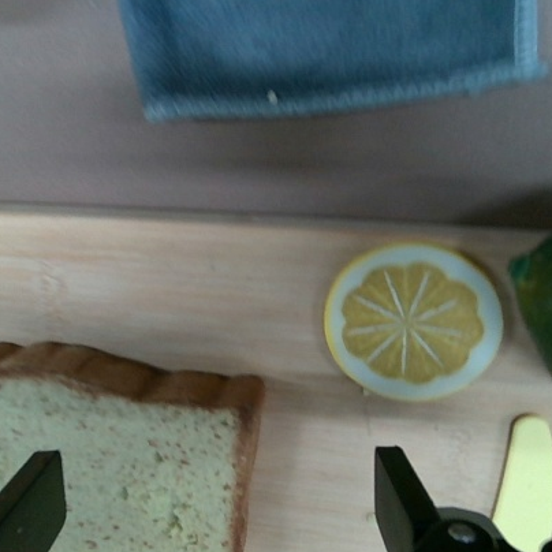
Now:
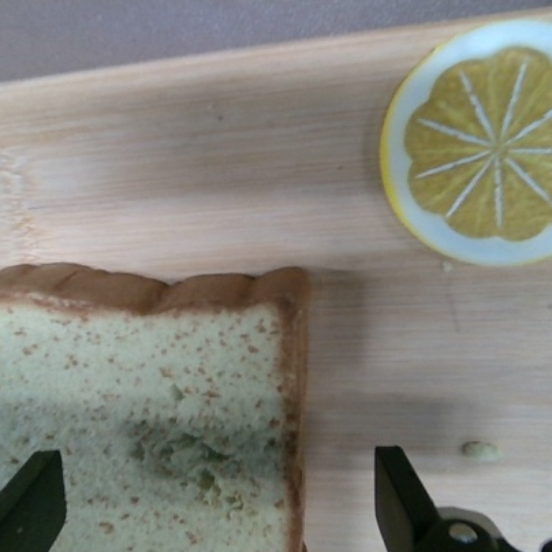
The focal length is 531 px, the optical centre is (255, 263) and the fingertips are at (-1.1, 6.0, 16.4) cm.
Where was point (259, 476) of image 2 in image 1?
[212, 522]
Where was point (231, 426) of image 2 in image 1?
[195, 486]
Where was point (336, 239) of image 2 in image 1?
[288, 361]
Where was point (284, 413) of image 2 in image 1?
[235, 482]
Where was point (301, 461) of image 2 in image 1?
[245, 512]
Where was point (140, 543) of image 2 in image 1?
out of view
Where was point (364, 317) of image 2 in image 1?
[303, 416]
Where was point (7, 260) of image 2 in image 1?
[38, 336]
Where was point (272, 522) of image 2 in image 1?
out of view
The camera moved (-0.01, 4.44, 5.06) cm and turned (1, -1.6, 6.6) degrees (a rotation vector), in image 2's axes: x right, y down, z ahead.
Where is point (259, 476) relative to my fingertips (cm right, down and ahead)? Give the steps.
In image 1: (212, 522)
Lens distortion: small
With the camera's turn undone = (212, 522) rotated by (-1, 1.6, -6.6) degrees = (257, 536)
Disparity in y = 536 - 476 = 60 px
Pixels from centre = 536 - 263 = 273 px
Depth = (focal length * move down - pixels from centre * move ahead) / disparity = (531 * 4.44 - 273 * 5.06) / 60 = (2357.64 - 1381.38) / 60 = 976.26 / 60 = 16.3 cm
Right of the camera = (x - centre x) * depth / focal length = (259 - 255) * 16.3 / 531 = 0.1 cm
Down from the camera = (y - centre y) * depth / focal length = (476 - 263) * 16.3 / 531 = 6.5 cm
From the fingertips = (right, down, depth) - fingertips = (0.1, 6.5, 16.3) - (-1.1, 6.0, 16.4) = (1.2, 0.5, -0.1) cm
Would closing now pinch that exact spot? yes
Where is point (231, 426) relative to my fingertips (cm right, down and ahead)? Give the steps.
In image 1: (195, 486)
Lens distortion: small
With the camera's turn undone = (195, 486) rotated by (-1, 1.6, -6.6) degrees = (236, 501)
Disparity in y = 501 - 426 = 75 px
Pixels from centre = 501 - 263 = 238 px
Depth = (focal length * move down - pixels from centre * move ahead) / disparity = (531 * 4.44 - 238 * 5.06) / 75 = (2357.64 - 1204.28) / 75 = 1153.36 / 75 = 15.4 cm
Right of the camera = (x - centre x) * depth / focal length = (231 - 255) * 15.4 / 531 = -0.7 cm
Down from the camera = (y - centre y) * depth / focal length = (426 - 263) * 15.4 / 531 = 4.7 cm
From the fingertips = (right, down, depth) - fingertips = (-0.7, 4.7, 15.4) - (-1.1, 6.0, 16.4) = (0.4, -1.3, -1.0) cm
Would closing now pinch that exact spot? maybe
